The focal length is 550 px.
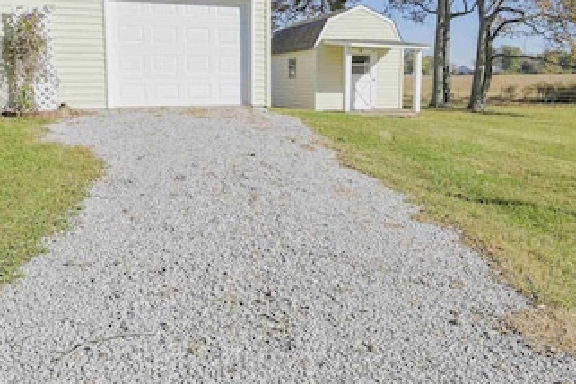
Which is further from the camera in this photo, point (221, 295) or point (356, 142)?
point (356, 142)

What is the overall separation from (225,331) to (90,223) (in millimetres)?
2177

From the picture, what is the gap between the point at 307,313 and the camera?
3.52 metres

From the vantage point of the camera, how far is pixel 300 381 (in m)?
2.81

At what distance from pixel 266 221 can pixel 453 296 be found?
188cm

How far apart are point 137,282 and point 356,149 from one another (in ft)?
17.4

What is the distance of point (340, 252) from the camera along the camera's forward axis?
453 cm

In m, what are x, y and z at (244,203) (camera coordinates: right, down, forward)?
(-0.44, 0.11, 5.52)

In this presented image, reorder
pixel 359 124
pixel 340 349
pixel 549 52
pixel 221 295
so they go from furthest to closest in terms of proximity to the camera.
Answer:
pixel 549 52, pixel 359 124, pixel 221 295, pixel 340 349

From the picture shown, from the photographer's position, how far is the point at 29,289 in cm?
365

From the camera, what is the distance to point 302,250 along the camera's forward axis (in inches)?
177

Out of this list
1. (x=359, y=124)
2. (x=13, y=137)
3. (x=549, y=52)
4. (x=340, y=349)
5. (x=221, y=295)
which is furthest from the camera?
(x=549, y=52)

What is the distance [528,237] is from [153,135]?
5402mm

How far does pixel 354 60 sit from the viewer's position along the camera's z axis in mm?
18335

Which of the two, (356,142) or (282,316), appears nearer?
(282,316)

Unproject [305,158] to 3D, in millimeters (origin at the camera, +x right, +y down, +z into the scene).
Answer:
(241, -467, 7506)

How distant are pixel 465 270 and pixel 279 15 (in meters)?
23.6

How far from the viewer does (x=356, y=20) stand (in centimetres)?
1764

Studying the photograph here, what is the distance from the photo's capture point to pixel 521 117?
19865 millimetres

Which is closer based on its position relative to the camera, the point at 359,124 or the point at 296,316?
the point at 296,316

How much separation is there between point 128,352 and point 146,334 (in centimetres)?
20

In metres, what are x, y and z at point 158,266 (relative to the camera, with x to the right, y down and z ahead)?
(-0.96, 0.54, 4.08)

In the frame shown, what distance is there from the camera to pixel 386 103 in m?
19.4
